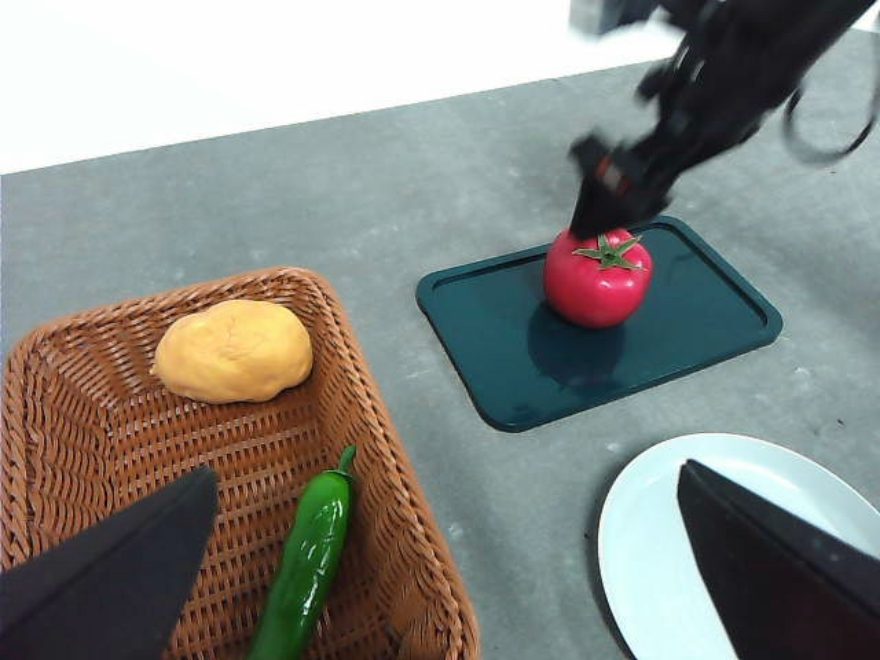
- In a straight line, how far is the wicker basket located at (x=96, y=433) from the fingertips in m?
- Roughly 0.362 meters.
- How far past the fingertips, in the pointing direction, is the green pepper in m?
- Roughly 0.165 meters.
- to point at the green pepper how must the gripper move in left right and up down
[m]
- Left by 0.074 meters, down by 0.152 meters.
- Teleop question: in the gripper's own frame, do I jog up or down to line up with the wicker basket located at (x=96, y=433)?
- Down.
